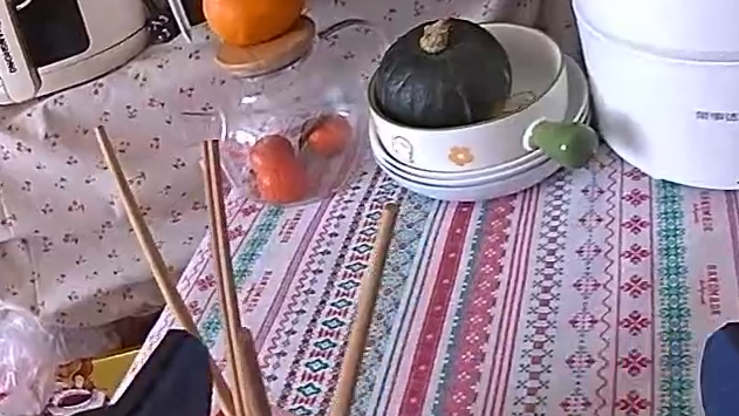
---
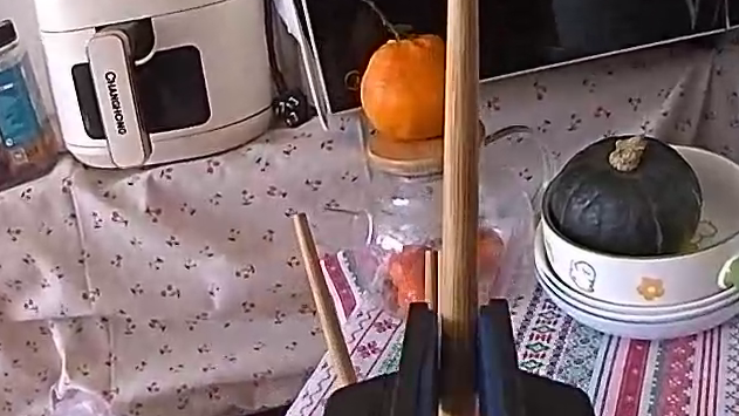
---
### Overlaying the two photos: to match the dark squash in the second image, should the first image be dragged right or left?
Right.

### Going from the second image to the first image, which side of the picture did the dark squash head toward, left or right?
Left.

